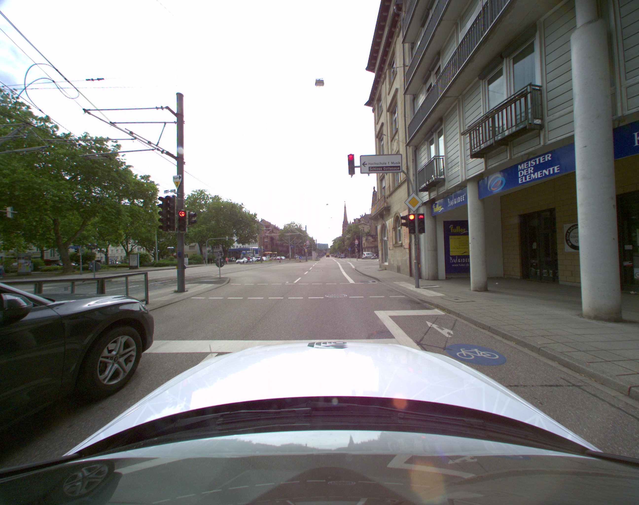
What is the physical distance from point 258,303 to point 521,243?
1195 centimetres

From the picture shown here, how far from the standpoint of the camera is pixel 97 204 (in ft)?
92.8

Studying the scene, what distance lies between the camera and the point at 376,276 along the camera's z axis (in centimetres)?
1434

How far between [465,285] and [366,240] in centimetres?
6260

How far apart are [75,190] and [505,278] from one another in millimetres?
39191

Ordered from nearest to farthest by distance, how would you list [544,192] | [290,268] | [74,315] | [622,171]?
1. [74,315]
2. [622,171]
3. [544,192]
4. [290,268]

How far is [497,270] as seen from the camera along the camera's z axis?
1213cm

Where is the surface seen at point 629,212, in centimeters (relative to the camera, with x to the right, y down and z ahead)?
(1506, -185, 1177)

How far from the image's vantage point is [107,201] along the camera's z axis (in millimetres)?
28030

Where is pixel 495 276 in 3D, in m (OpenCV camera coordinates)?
(8.66, 1.25, 12.10)

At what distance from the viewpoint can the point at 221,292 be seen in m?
9.44

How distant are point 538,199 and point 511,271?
3.50 meters

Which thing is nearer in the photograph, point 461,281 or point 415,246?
point 461,281

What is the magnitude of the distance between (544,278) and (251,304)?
12.1m

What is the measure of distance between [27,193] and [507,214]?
39.1m

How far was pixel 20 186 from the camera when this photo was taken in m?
22.2

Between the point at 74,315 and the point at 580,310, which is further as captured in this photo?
the point at 580,310

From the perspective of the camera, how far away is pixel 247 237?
77.3 meters

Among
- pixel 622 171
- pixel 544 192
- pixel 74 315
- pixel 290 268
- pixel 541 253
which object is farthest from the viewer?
pixel 290 268

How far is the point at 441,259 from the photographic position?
12184 millimetres

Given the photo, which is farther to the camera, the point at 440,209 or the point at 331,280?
the point at 331,280

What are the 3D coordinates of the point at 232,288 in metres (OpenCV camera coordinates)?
(-4.01, 1.63, 10.45)

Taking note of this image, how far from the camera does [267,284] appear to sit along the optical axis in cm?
1178
